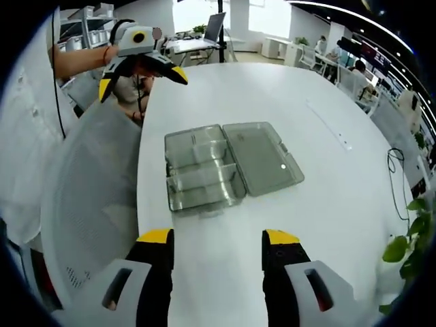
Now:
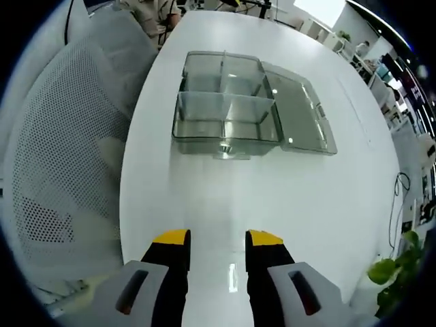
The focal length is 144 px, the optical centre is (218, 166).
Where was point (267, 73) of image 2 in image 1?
[229, 135]
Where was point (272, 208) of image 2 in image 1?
[257, 241]
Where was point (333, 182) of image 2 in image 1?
[311, 202]
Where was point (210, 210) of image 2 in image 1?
[210, 253]
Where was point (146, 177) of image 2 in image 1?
hidden
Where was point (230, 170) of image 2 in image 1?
[218, 222]
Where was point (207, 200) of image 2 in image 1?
[206, 247]
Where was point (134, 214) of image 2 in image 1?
hidden
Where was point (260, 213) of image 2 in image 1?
[248, 247]
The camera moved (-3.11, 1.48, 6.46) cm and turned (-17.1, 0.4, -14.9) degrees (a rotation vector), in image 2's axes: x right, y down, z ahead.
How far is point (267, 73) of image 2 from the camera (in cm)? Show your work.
In image 1: (229, 135)
Lens distortion: too large to triangulate
Depth by eye ≈ 19.6 cm
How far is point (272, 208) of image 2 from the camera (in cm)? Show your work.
In image 1: (257, 241)
Lens distortion: too large to triangulate
Depth by eye ≈ 16.7 cm
